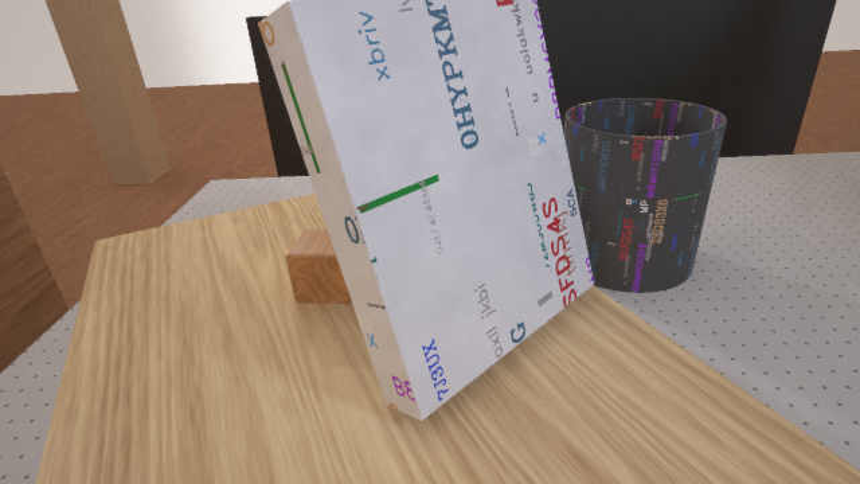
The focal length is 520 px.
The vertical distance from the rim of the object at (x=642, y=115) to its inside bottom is 10.3 centimetres.
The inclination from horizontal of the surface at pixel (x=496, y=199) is 72 deg.
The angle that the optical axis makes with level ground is 28 deg.
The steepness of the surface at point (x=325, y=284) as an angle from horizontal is 90 deg.
